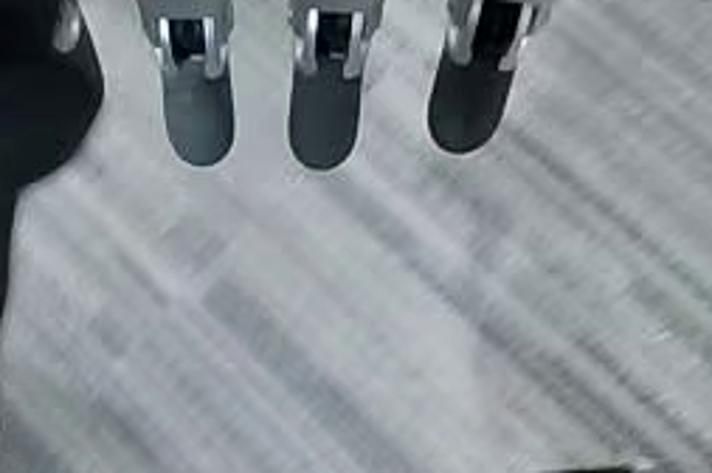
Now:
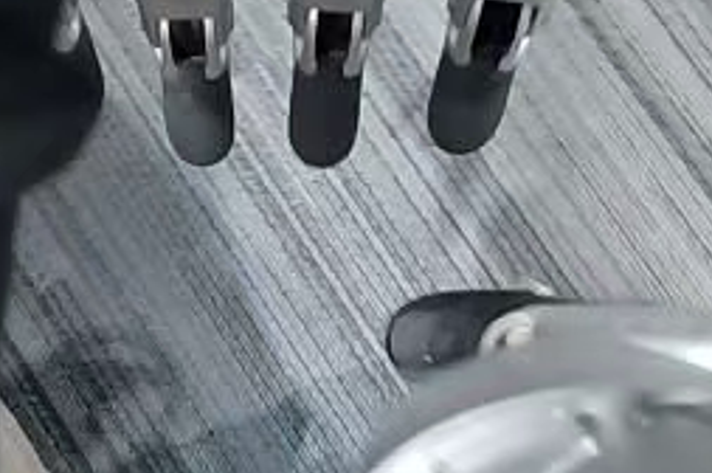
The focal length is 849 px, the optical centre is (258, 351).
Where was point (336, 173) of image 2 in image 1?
[289, 382]
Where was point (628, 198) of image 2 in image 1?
[573, 374]
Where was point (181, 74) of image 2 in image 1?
on the gripper
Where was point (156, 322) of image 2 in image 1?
out of view
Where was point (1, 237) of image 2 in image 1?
on the gripper
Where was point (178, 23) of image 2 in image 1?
on the gripper
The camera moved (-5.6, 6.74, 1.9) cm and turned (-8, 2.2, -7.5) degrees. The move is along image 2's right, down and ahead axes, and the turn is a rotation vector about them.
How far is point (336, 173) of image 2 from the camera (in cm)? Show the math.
Same point in image 1: (289, 382)
Lens distortion: small
Without the rotation = (289, 382) rotated by (8, -2.2, 7.5) degrees = (260, 265)
Shift in y = 265 − 173 = 92 px
Pixels from centre = 265 − 351 = -86 px
Depth = (focal length × move down − pixels from centre × move ahead) / shift = (849 × 6.74 − (-86) × 1.9) / 92 = (5722.26 − (-163.4)) / 92 = 5885.66 / 92 = 64.0 cm
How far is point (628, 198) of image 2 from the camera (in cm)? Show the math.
Same point in image 1: (573, 374)
Lens distortion: small
Without the rotation = (573, 374) rotated by (8, -2.2, 7.5) degrees = (539, 294)
Shift in y = 294 − 198 = 96 px
Pixels from centre = 294 − 351 = -57 px
Depth = (focal length × move down − pixels from centre × move ahead) / shift = (849 × 6.74 − (-57) × 1.9) / 96 = (5722.26 − (-108.3)) / 96 = 5830.56 / 96 = 60.7 cm
